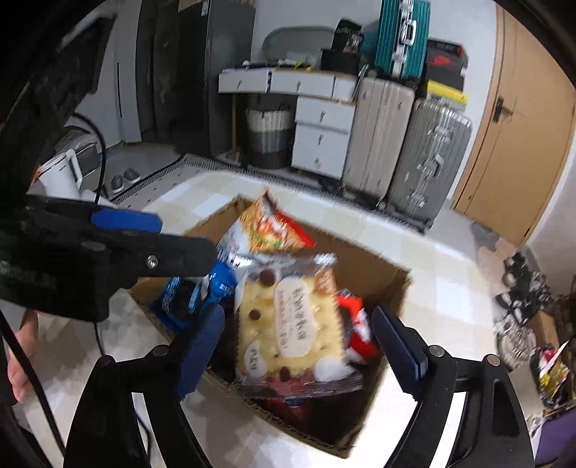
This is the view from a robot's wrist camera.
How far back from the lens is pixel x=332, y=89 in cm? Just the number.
100
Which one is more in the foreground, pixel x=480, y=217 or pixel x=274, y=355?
pixel x=274, y=355
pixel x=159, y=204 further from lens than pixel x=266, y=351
Yes.
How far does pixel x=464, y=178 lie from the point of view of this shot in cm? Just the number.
129
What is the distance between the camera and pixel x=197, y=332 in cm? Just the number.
8
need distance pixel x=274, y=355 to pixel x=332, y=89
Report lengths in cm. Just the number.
133
